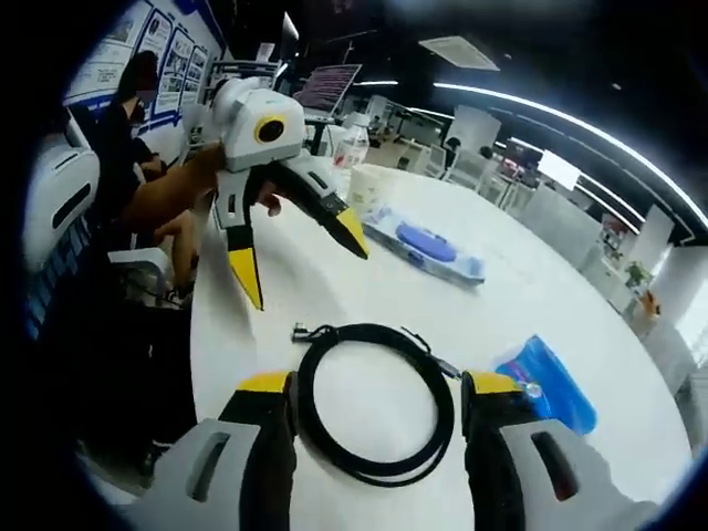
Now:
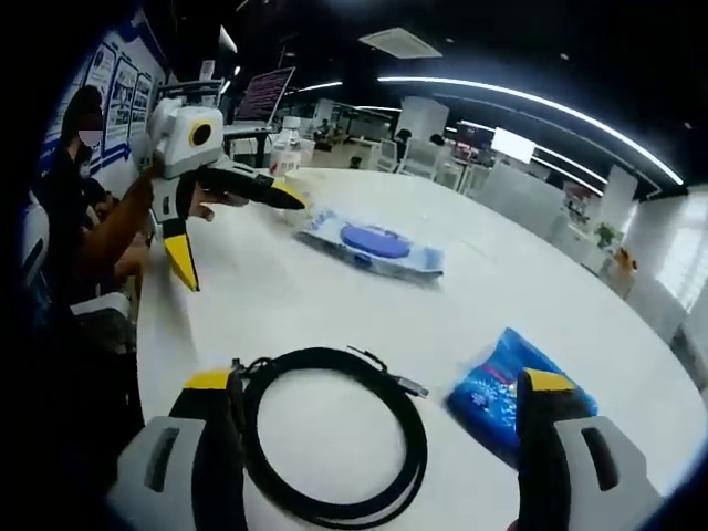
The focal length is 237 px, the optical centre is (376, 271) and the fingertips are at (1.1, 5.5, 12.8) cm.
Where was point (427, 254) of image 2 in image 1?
[471, 263]
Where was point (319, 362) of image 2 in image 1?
[373, 337]
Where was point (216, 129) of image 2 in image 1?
[290, 128]
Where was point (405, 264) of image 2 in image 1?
[452, 268]
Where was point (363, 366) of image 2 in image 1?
[411, 346]
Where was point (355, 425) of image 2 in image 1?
[397, 395]
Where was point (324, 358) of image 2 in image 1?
[379, 335]
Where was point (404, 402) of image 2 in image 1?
[440, 381]
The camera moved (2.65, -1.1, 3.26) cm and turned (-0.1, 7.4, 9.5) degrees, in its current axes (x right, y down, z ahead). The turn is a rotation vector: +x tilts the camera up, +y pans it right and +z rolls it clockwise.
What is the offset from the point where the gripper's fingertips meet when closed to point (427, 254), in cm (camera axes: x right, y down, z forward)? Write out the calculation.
Same point in image 1: (471, 263)
Lens distortion: small
Without the rotation = (471, 263) rotated by (0.1, -7.4, -9.5) degrees = (435, 250)
Shift in x = 435 − 427 = 8 px, too small to triangulate
Estimated depth ≈ 35.7 cm
Right of the camera ≈ 7.9 cm
Down from the camera ≈ -2.6 cm
Offset = (right, down, depth) − fingertips = (7.9, -2.6, 35.7) − (1.1, 5.5, 12.8) = (6.8, -8.1, 22.9) cm
Between the fingers? no
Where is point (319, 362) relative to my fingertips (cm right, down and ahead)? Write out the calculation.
Same point in image 1: (373, 337)
Lens distortion: too large to triangulate
Estimated depth ≈ 16.8 cm
Right of the camera ≈ -4.4 cm
Down from the camera ≈ 6.9 cm
Offset = (right, down, depth) − fingertips = (-4.4, 6.9, 16.8) − (1.1, 5.5, 12.8) = (-5.5, 1.4, 4.0) cm
Between the fingers? no
